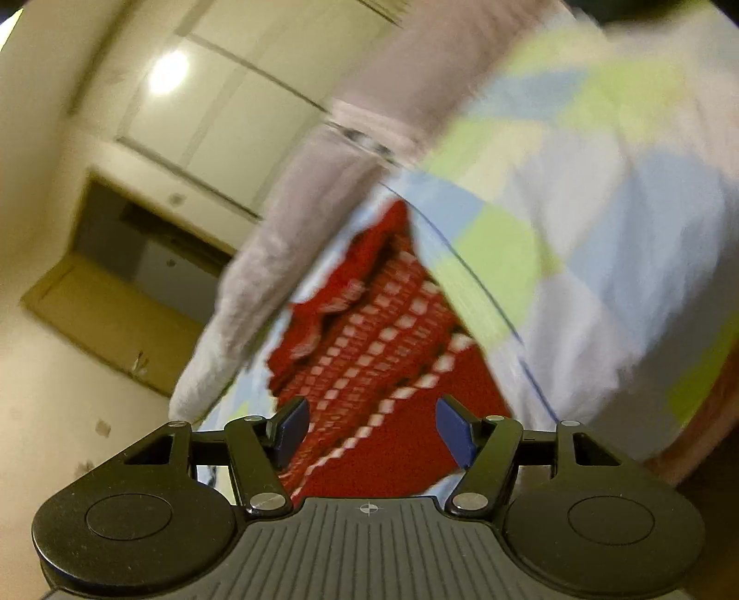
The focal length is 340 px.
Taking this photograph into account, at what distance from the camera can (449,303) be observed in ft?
1.197

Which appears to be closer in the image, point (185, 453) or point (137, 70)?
point (185, 453)

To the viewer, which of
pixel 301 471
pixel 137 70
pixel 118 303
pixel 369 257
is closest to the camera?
pixel 301 471

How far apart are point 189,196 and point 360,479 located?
94.02 inches

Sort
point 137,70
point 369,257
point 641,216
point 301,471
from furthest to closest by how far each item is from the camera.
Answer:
1. point 137,70
2. point 369,257
3. point 301,471
4. point 641,216

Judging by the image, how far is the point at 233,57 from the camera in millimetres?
1631

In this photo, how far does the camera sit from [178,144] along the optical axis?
1.903 m

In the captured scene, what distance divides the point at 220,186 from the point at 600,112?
2.386 m

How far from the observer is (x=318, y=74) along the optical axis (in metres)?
1.764

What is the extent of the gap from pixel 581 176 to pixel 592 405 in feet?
0.727

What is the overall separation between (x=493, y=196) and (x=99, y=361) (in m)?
2.482

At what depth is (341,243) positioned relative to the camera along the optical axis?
32.30 inches

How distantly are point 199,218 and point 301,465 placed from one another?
89.80 inches

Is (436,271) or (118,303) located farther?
(118,303)

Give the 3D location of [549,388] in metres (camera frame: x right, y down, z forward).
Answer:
(0.126, 0.046, 0.217)

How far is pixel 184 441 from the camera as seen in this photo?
75 millimetres

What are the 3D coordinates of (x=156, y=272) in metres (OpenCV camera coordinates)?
(-2.250, -0.531, 3.127)

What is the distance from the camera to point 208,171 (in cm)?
205.7

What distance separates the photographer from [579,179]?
27.1cm

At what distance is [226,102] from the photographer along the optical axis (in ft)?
5.923

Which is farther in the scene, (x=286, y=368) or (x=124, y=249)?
(x=124, y=249)

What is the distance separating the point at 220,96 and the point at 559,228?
7.752 feet

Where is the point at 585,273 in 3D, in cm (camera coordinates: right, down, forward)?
(16.7, -3.8, 23.0)
